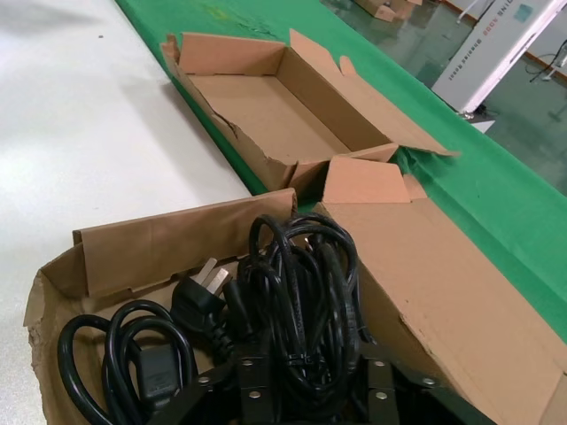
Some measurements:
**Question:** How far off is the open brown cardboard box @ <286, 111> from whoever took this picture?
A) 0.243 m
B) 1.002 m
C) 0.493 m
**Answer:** C)

